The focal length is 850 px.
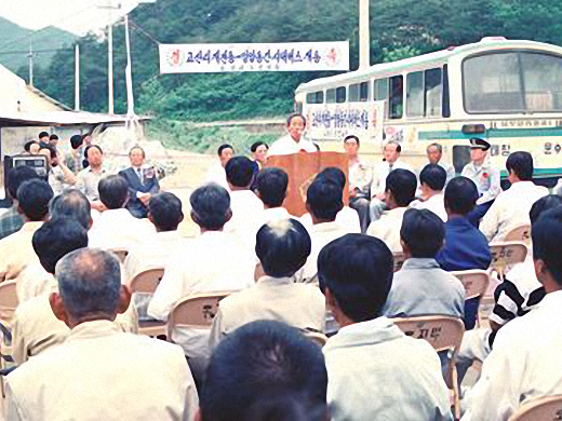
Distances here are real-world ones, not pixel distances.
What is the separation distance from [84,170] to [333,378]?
6993 mm

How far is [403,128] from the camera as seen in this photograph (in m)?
12.0

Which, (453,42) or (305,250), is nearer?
(305,250)

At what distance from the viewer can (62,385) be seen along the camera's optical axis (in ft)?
7.39

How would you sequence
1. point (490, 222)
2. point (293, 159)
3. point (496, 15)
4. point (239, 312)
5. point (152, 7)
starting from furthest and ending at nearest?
1. point (152, 7)
2. point (496, 15)
3. point (293, 159)
4. point (490, 222)
5. point (239, 312)

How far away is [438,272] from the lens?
3647 mm

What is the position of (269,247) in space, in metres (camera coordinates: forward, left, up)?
(3.38, 0.04, -0.15)

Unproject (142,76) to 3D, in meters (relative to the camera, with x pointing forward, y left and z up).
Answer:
(40.99, 6.58, 6.38)

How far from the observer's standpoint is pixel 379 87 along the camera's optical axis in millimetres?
12843

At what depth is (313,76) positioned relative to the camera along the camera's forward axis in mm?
36367

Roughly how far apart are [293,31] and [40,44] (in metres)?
24.6

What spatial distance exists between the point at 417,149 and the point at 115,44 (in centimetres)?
3501

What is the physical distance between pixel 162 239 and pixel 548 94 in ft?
25.1

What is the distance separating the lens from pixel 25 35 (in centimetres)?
6053

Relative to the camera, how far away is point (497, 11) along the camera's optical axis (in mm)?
32081

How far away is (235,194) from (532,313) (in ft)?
11.9

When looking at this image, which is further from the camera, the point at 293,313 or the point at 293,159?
the point at 293,159

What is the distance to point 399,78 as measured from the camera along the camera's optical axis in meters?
12.2

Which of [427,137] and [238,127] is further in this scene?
[238,127]

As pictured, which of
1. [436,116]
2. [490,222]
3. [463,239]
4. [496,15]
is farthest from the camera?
[496,15]

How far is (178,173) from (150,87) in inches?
535

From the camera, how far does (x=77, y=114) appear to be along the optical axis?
27.8 m

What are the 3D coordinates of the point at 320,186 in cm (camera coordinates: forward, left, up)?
(457, -21, 13)
